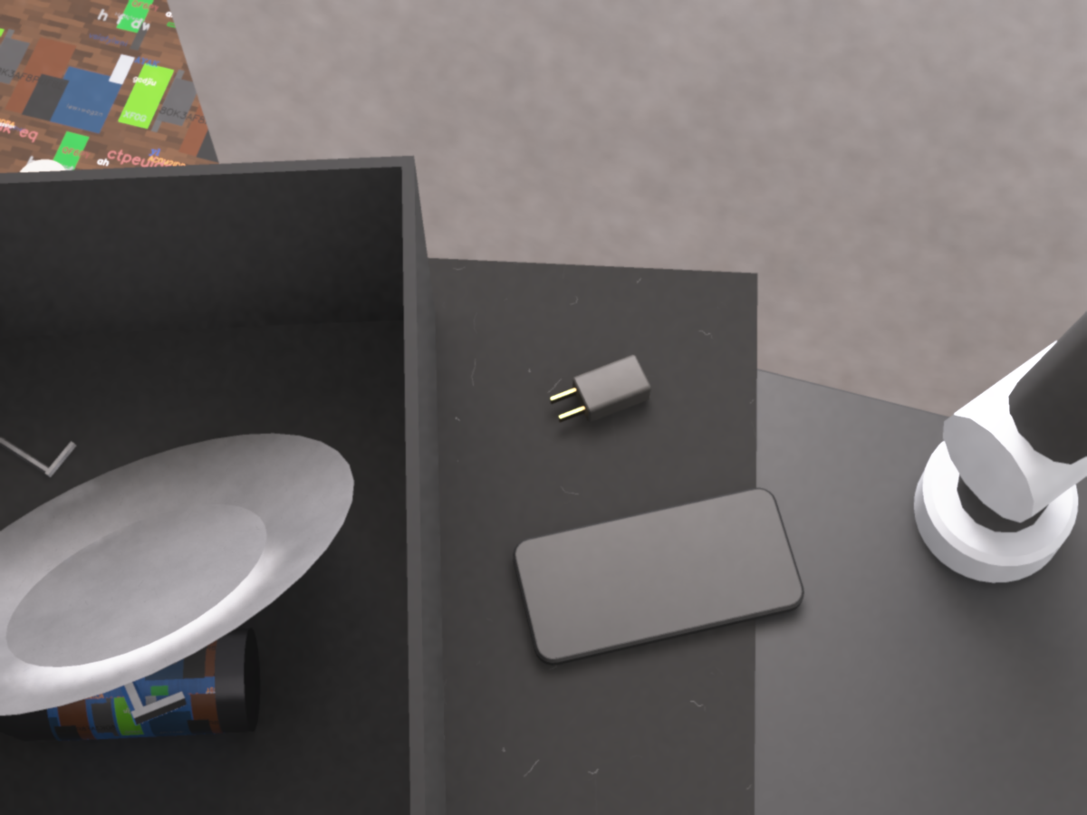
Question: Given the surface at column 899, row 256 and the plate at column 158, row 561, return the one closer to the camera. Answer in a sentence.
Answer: Of the surface at column 899, row 256 and the plate at column 158, row 561, the shallower in depth is the plate at column 158, row 561.

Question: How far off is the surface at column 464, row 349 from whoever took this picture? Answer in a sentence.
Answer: The range from the camera to the surface at column 464, row 349 is 103.6 centimetres.

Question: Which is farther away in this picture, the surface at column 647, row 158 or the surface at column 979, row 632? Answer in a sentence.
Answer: Of the two, the surface at column 647, row 158 and the surface at column 979, row 632, the farther is the surface at column 647, row 158.

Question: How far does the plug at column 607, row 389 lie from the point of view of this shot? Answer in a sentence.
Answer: The estimated depth of the plug at column 607, row 389 from the camera is 100.6 centimetres.

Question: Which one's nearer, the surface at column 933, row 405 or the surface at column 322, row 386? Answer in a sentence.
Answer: Of the two, the surface at column 933, row 405 and the surface at column 322, row 386, the one nearest the camera is the surface at column 322, row 386.

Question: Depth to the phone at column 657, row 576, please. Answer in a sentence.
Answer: The depth at the phone at column 657, row 576 is 96.7 centimetres.

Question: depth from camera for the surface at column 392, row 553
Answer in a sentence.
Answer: The camera sees the surface at column 392, row 553 at a depth of 97.9 centimetres.

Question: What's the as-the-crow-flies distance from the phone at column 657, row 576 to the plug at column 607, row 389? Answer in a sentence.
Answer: The phone at column 657, row 576 and the plug at column 607, row 389 sit about 11.4 centimetres from each other.

